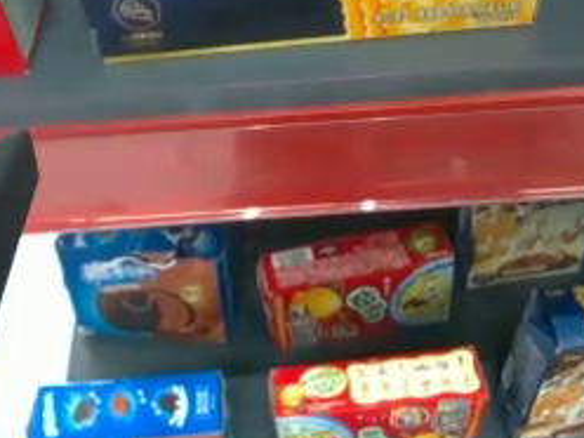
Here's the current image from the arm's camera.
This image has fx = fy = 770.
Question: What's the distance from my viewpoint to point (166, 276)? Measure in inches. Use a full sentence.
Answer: In this image, the depth of point (166, 276) is roughly 21.9 inches.

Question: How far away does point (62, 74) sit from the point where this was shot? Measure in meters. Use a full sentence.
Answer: From where the picture was taken, point (62, 74) is about 0.258 meters away.

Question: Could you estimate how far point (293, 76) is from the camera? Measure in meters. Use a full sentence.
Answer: Measured from the camera, point (293, 76) is 0.246 meters away.

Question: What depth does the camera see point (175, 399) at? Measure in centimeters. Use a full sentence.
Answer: Measured from the camera, point (175, 399) is 49.9 centimeters away.

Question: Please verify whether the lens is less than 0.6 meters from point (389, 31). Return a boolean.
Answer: True

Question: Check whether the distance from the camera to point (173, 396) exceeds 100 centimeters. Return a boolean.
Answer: False

